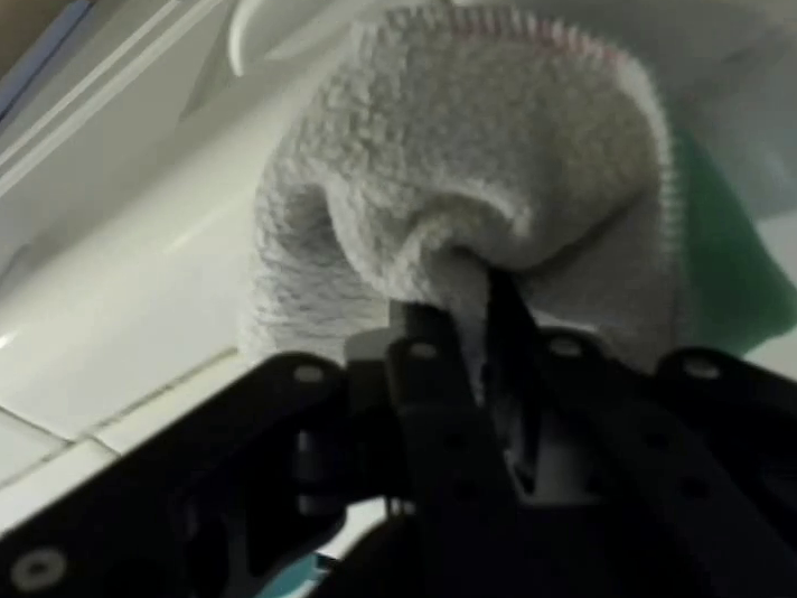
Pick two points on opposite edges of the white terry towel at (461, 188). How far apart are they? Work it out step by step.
True span ~ 7.4 cm
Endpoints: (264, 173), (679, 206)
Span in pixels = sqrt((679 - 264)**2 + (206 - 173)**2) = 416 px
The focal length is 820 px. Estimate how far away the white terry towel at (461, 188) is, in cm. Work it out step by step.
Distance from the camera = focal length * true span / span in pixels = 820 * 7.4 / 416 = 14.6 cm
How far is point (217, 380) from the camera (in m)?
0.211
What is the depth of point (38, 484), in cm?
24.7
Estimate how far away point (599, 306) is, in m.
0.145
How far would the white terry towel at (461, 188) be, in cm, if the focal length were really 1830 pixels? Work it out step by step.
Distance from the camera = focal length * true span / span in pixels = 1830 * 7.4 / 416 = 32.6 cm
